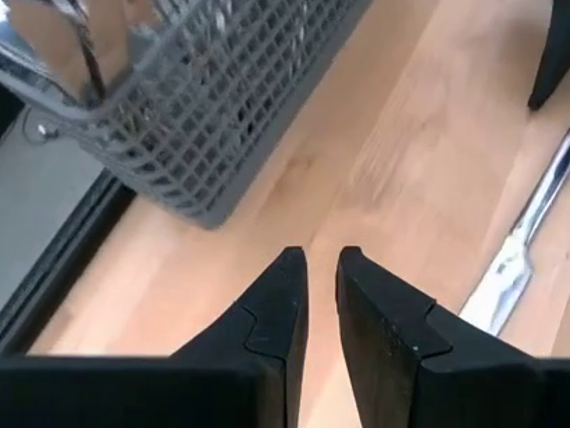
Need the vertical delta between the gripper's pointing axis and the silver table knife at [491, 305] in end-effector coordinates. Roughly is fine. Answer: down: 0.08 metres
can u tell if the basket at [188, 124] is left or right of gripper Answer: left
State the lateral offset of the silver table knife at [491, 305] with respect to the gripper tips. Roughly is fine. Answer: right: 0.10 metres
